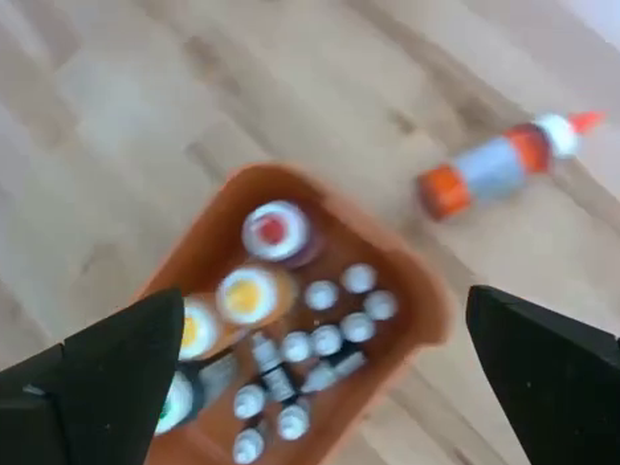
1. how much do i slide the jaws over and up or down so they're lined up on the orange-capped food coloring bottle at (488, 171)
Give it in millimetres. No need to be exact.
Translate 106 millimeters to the right and 1 millimeter up.
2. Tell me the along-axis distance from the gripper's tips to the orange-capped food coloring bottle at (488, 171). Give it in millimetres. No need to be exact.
164 millimeters or so.
